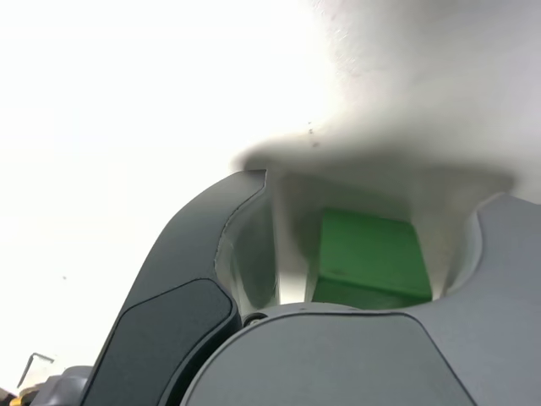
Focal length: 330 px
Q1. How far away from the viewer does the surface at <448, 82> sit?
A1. The camera's distance to the surface at <448, 82> comes out to 10.6 cm.

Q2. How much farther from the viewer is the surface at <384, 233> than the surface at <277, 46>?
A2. The extra depth of the surface at <384, 233> over the surface at <277, 46> is 2.6 cm.

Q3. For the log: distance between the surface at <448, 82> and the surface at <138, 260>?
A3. The estimated distance from the surface at <138, 260> to the surface at <448, 82> is 17.4 cm.

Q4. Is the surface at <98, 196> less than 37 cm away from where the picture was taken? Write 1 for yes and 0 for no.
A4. 1

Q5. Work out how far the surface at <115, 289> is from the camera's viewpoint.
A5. In this image, the depth of the surface at <115, 289> is roughly 21.4 cm.

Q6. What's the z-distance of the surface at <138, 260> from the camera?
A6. The surface at <138, 260> is at a depth of 19.1 cm.

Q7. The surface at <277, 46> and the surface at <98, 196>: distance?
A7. A straight line from the surface at <277, 46> to the surface at <98, 196> would be 11.6 cm long.

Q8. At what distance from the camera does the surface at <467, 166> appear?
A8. From the viewpoint of this photo, the surface at <467, 166> is 12.3 cm away.

